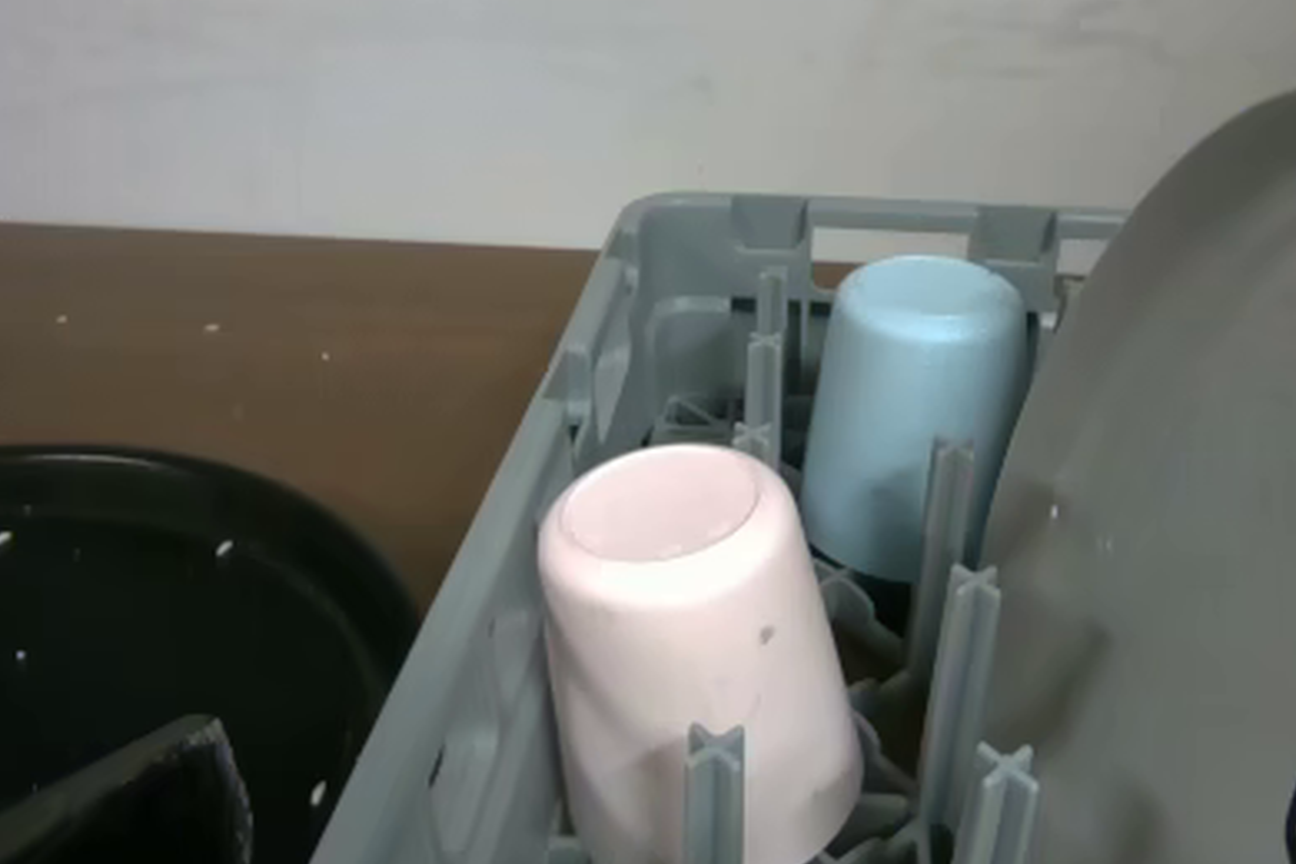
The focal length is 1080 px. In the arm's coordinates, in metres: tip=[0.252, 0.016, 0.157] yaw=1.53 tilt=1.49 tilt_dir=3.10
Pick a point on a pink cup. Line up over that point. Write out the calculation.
Pink cup: pixel (696, 649)
Where the gripper would land: below the picture
Offset right in the picture ≈ -0.011 m
Offset up in the picture ≈ 0.101 m
Picture right, in the arm's axes = (cos(yaw), sin(yaw)) = (cos(1.53), sin(1.53)) = (0.041, 0.999)
Picture up, in the arm's axes = (-sin(yaw), cos(yaw)) = (-0.999, 0.041)
Move = offset right · picture right + offset up · picture up = -0.011 · (0.041, 0.999) + 0.101 · (-0.999, 0.041) = (-0.101, -0.007) m
Goal = tip + move = (0.252, 0.016) + (-0.101, -0.007) = (0.151, 0.009) m
Distance to move = √((-0.101)² + (-0.007)²) = 0.101 m
Lined up already (within 0.02 m)? 0.101 ≥ 0.02, so no
